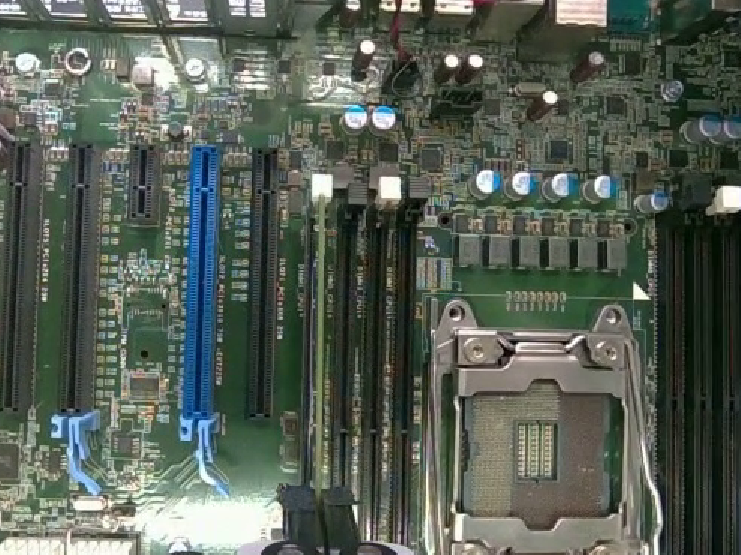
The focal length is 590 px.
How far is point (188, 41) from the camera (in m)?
0.21
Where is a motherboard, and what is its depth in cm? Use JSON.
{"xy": [204, 275], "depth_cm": 20.1}
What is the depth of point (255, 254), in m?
0.20
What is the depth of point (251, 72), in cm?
21.0
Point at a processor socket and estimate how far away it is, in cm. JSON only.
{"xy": [548, 489], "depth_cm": 20.4}
